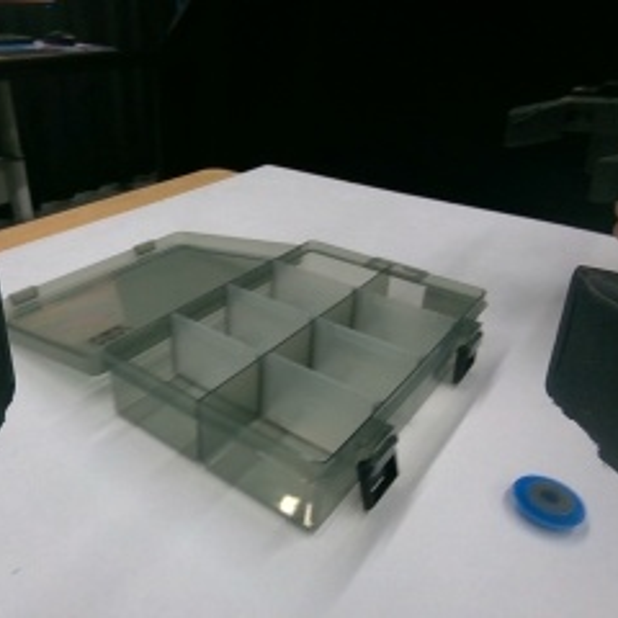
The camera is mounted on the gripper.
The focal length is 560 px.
Before the grasp: does the small blue disc fit within a 1.5 centimetres grip aperture?
(1) No
(2) Yes
=> 1
